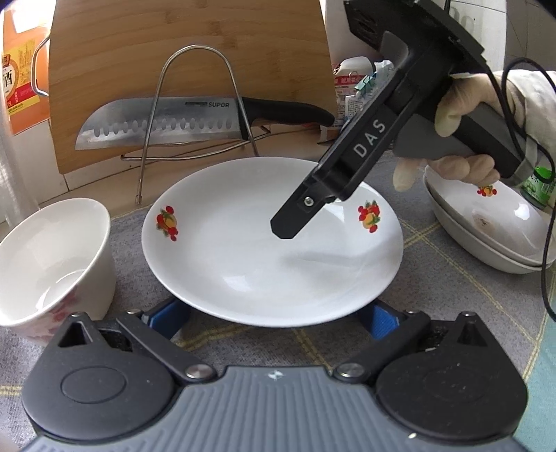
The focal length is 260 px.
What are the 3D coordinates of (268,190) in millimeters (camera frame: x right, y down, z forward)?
(-6, -38, 239)

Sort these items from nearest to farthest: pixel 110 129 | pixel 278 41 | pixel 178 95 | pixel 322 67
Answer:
pixel 110 129 < pixel 178 95 < pixel 278 41 < pixel 322 67

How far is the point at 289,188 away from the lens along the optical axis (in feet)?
0.789

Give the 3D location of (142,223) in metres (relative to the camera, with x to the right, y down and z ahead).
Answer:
(-0.121, -0.008, 0.217)

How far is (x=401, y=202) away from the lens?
0.253 m

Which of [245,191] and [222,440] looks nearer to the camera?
[222,440]

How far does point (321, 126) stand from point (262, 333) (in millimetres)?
323

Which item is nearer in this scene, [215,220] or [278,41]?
[215,220]

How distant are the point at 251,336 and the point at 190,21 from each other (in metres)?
0.308

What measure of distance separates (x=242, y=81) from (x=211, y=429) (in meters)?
0.300

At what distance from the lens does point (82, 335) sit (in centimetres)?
7.4

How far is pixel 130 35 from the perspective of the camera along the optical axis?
179 mm

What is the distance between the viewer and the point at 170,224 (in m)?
0.184

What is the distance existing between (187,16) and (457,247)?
0.368m

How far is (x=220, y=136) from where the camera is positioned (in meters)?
0.260

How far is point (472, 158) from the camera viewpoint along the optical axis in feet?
0.451

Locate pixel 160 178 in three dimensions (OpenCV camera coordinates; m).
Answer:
(-0.136, -0.063, 0.283)

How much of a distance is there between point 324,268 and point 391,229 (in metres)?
0.054

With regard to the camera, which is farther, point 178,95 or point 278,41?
point 278,41

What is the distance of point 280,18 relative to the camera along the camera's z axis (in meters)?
0.250

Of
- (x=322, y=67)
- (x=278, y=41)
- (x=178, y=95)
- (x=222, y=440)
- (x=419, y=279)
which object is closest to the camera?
(x=222, y=440)

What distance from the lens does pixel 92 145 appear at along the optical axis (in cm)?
19.7

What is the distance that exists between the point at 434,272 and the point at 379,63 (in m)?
0.335
